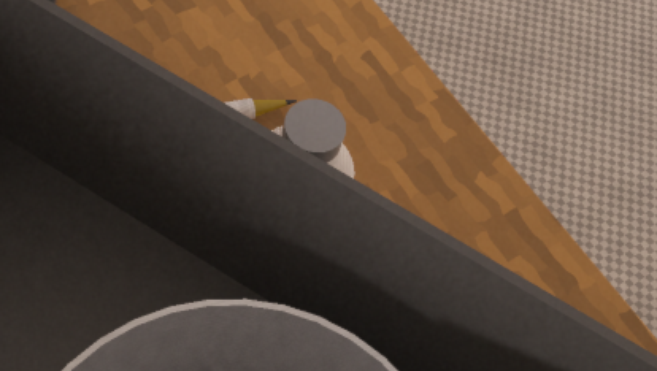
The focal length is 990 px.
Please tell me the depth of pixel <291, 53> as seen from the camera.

It's roughly 671 mm from the lens.

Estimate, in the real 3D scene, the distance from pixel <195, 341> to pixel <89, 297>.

Roughly 104 mm.

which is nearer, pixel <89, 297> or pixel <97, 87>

Pixel <97, 87> is closer to the camera.

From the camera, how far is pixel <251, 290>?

Looks like 584 mm.

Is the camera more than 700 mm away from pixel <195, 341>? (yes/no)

no

